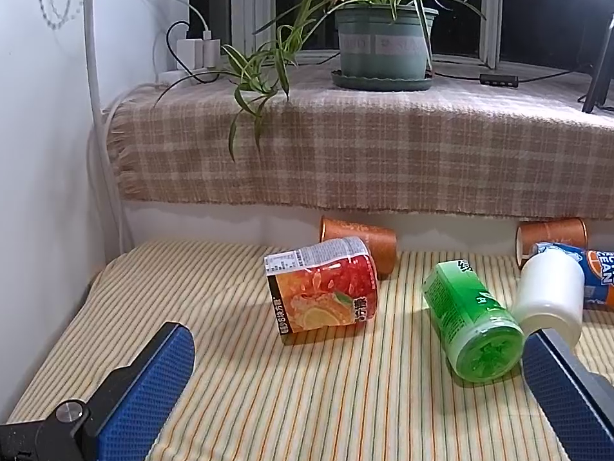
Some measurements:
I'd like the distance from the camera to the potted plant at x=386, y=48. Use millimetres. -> 499 millimetres
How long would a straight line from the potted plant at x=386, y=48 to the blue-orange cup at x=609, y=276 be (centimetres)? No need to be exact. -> 40 centimetres
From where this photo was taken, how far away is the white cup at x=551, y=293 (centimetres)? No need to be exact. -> 33 centimetres
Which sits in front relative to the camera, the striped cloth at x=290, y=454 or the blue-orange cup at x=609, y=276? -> the striped cloth
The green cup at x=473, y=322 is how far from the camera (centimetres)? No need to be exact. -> 31 centimetres
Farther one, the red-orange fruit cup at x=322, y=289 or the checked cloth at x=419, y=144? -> the checked cloth
